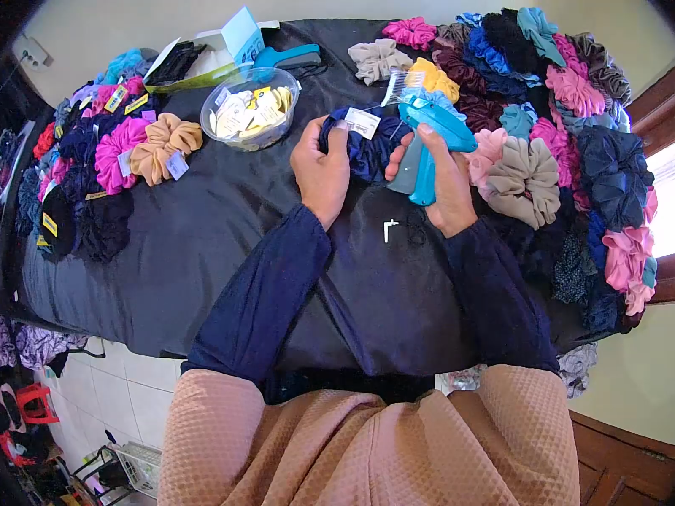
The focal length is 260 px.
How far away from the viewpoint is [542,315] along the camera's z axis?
0.24 m

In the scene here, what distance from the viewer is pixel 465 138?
0.25m

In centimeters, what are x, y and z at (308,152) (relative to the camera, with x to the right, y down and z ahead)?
(-3.3, -11.2, 27.5)

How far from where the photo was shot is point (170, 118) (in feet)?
1.07

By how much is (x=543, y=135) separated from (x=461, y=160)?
163 millimetres

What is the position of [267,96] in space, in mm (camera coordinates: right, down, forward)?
(-105, -234, 326)

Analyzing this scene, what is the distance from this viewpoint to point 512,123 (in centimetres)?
29.2

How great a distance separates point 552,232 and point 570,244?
48 mm

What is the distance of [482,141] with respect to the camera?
314 mm

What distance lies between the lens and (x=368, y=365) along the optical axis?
0.30 m

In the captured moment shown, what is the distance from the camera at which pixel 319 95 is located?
0.36 m

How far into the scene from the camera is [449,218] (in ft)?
0.92

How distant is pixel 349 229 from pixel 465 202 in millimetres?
147

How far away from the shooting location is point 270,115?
320 millimetres

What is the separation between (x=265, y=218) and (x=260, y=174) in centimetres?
6.9

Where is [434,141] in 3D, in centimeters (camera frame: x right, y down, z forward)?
(10.5, -12.2, 25.0)

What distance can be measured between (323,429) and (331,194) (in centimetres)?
24.4
